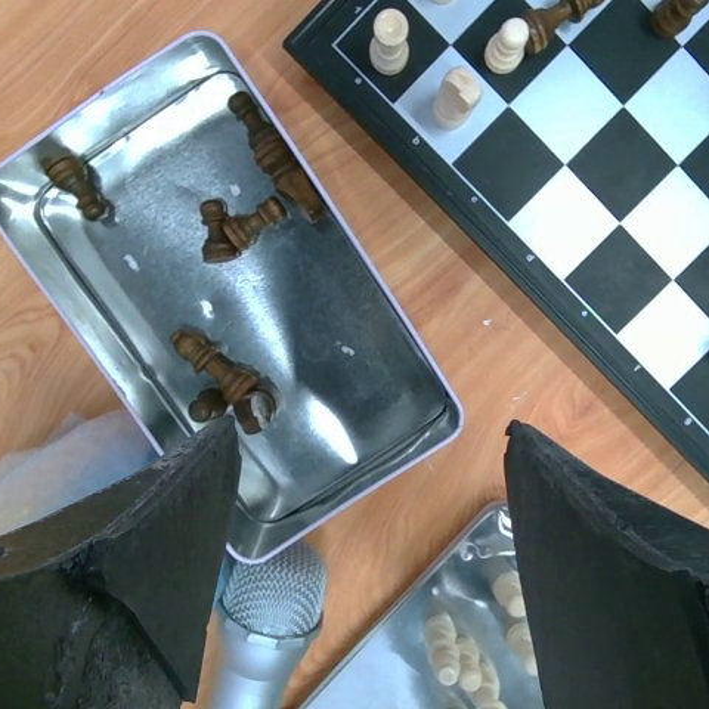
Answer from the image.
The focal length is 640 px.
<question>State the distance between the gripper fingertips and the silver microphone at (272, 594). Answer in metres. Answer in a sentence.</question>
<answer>From the end effector fingertips to the silver microphone at (272, 594) it is 0.156 m.</answer>
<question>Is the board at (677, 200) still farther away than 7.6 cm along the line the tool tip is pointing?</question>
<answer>yes</answer>
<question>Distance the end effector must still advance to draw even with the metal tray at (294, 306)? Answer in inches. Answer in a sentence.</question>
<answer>To be level with the metal tray at (294, 306), the gripper must still advance 5.1 in.</answer>
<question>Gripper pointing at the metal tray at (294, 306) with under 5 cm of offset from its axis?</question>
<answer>no</answer>
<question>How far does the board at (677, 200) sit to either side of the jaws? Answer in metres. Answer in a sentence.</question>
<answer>Laterally, the board at (677, 200) lies away from the gripper tips by 0.133 m right.</answer>
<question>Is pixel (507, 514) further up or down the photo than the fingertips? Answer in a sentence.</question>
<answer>In the photo, pixel (507, 514) appears further down.</answer>
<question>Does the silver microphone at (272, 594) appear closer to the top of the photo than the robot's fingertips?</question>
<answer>No.</answer>
